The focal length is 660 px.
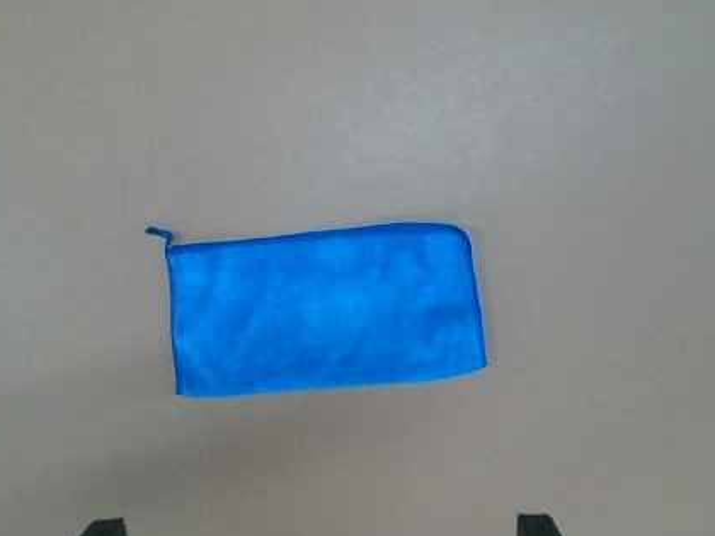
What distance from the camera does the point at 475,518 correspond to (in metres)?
0.638

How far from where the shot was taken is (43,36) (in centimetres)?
61.3

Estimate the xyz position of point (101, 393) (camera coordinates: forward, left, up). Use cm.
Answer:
(63.6, 24.8, -12.2)

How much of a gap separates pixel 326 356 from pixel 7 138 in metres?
0.361

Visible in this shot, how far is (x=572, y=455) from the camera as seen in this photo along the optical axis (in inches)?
24.88

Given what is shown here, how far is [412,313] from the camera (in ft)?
2.049

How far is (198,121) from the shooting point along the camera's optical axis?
24.26 inches

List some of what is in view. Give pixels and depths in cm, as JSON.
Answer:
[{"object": "towel", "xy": [322, 308], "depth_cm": 62.7}]

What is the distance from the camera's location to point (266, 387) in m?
0.632

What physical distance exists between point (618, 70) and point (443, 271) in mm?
245

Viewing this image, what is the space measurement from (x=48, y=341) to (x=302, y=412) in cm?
25.4

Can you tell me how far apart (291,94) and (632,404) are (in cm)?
43.8

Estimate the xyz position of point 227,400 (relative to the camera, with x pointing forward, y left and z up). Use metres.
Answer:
(0.635, 0.126, -0.129)

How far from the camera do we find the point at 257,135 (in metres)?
0.616

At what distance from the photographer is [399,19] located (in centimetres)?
60.6
